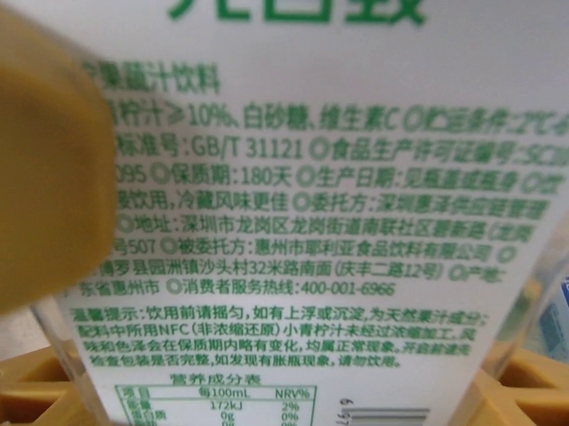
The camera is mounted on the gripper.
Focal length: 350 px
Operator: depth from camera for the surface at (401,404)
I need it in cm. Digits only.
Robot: 5.2
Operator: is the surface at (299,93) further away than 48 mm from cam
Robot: Nope
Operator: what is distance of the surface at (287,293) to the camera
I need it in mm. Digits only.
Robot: 41
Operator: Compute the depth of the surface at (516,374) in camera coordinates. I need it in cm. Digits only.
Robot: 6.5
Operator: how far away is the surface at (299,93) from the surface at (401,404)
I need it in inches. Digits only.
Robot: 1.9
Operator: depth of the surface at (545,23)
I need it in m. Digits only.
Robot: 0.029
